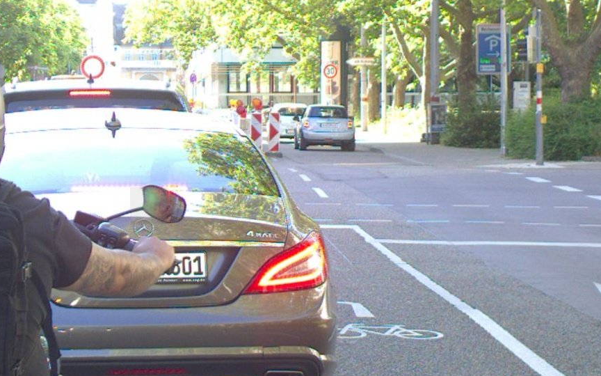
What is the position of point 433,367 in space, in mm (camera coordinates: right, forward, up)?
(740, 13428, -1000)

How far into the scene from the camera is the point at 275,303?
9.76m

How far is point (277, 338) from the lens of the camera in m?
9.67

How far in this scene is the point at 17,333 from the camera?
16.0 ft

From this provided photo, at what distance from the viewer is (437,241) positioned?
2513 cm

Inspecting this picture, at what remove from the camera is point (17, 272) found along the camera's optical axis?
190 inches

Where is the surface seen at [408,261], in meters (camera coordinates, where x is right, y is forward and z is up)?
(0.98, 21.73, -0.66)

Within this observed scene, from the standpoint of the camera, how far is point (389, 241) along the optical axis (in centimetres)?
2481

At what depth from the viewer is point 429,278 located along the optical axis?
1996 centimetres

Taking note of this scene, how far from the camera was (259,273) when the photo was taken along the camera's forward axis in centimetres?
976

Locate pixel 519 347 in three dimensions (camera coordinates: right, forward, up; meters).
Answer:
(1.33, 14.65, -0.96)

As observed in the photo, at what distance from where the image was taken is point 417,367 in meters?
13.4
